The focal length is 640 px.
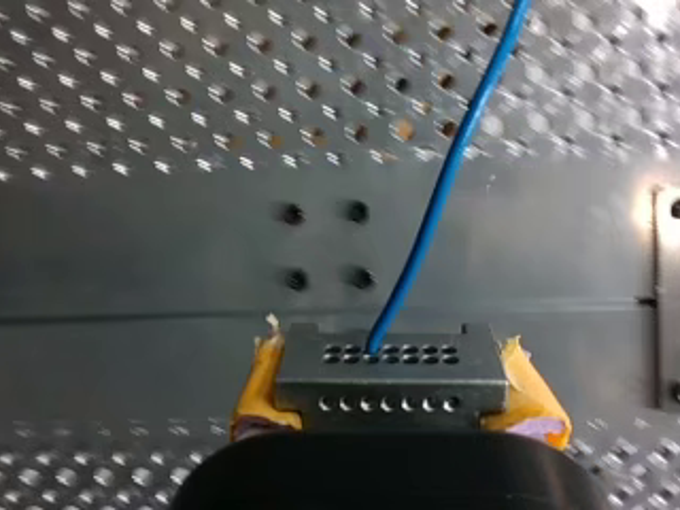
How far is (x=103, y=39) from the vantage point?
299 millimetres

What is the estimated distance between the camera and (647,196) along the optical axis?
10.71 inches

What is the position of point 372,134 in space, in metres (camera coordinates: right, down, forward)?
(0.015, -0.054, 0.287)

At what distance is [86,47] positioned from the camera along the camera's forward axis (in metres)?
0.30

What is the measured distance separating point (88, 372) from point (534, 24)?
0.861 feet

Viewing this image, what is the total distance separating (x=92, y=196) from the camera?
1.015ft

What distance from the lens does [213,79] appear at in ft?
0.97

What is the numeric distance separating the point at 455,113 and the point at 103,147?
0.533 ft

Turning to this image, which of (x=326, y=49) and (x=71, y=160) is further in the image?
(x=71, y=160)

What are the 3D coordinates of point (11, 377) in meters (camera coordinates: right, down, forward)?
(-0.162, 0.061, 0.327)

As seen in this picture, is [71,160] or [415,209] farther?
[71,160]

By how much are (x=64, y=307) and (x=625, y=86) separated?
0.28 m

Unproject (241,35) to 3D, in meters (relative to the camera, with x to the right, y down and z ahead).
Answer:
(-0.043, -0.097, 0.290)

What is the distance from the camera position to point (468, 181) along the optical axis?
0.28 metres

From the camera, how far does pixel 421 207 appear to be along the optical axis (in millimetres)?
287

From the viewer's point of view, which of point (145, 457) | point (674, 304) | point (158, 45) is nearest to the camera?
point (674, 304)

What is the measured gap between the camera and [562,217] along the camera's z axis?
0.28m

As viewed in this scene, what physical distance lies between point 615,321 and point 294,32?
192 mm

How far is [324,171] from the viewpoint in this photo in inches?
11.49

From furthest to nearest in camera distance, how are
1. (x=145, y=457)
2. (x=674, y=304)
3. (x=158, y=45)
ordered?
(x=145, y=457) → (x=158, y=45) → (x=674, y=304)

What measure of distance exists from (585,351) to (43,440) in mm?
267

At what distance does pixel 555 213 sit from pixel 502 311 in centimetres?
5.0
